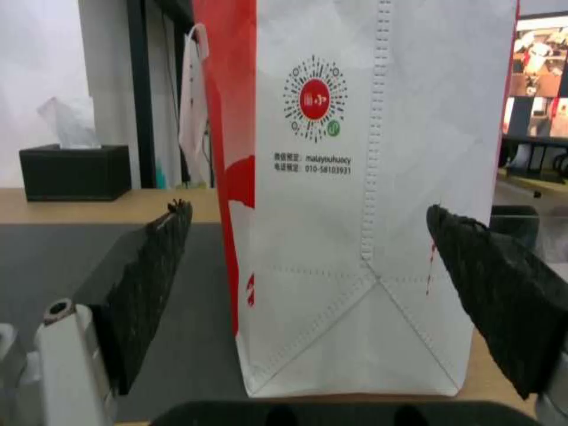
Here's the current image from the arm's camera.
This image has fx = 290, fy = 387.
Query: distance between the black tissue box at pixel (73, 171) and the point at (22, 379) (inches)?
Result: The actual distance between the black tissue box at pixel (73, 171) and the point at (22, 379) is close to 31.5 inches.
Query: I need to know which of the black tissue box at pixel (73, 171) and the point at (378, 294) is farther from the camera.
Result: Of the two, the black tissue box at pixel (73, 171) and the point at (378, 294), the farther is the black tissue box at pixel (73, 171).
Query: What is the direct line distance between the point at (436, 221) and the point at (376, 135) (inches)?
Result: From the point at (436, 221) to the point at (376, 135) it is 4.3 inches.
Query: Which object has the greater depth, the point at (163, 245) or the point at (264, 160)?
Result: From the camera's viewpoint, the farther of the point at (163, 245) and the point at (264, 160) is the point at (264, 160).
Query: Which one is more distant from the lens: the point at (376, 135) or the point at (22, 379)?
Result: Of the point at (376, 135) and the point at (22, 379), the camera is farther from the point at (376, 135).
Query: Say how far the point at (163, 245) is from the point at (378, 294). (in inches)
Result: From the point at (163, 245) to the point at (378, 294) it is 6.9 inches.
